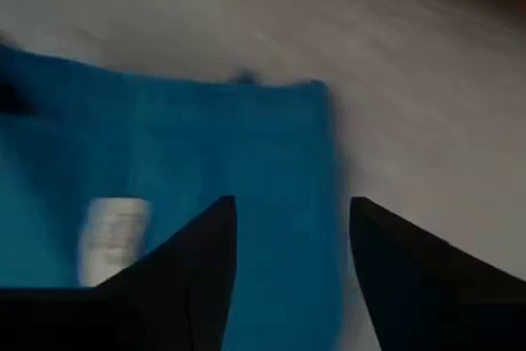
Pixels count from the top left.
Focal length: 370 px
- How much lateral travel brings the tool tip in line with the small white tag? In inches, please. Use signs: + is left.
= +3.6
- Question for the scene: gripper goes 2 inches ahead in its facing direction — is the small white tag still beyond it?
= Yes
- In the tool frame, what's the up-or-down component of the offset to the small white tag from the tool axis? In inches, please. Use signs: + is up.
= -2.5
